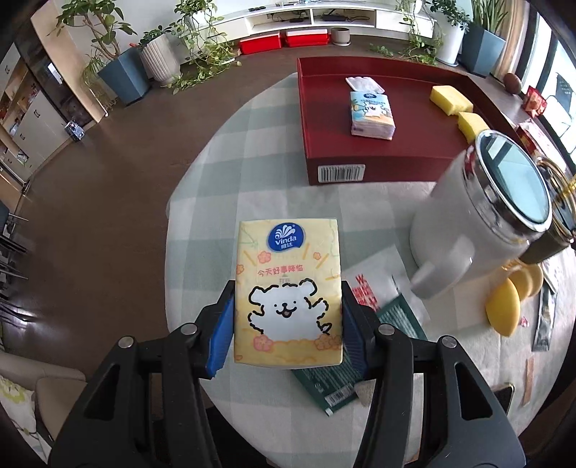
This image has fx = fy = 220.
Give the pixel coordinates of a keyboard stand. Not visible.
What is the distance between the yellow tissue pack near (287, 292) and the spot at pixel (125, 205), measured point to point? Approx. 118.6 centimetres.
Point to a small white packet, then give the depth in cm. (364, 83), 29.3 centimetres
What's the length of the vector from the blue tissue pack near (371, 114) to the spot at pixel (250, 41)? Approx. 179.8 centimetres.
